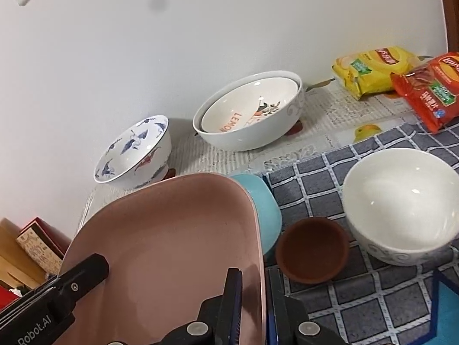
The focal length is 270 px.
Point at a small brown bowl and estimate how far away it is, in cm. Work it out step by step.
Position in the image: (313, 247)
Edges: (276, 250), (348, 250)
Span in pixels = 348 - 276 = 72 px
True span ≈ 7.1 cm
Depth = focal length × true span / span in pixels = 270 × 7.1 / 72 = 26.6 cm
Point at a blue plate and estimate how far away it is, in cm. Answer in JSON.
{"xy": [268, 209], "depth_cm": 30.3}
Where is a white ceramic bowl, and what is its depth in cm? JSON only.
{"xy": [404, 200], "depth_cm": 24.7}
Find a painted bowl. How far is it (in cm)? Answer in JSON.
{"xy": [248, 137], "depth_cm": 37.6}
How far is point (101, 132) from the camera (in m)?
0.523
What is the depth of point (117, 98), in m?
0.478
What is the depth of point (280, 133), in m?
0.389
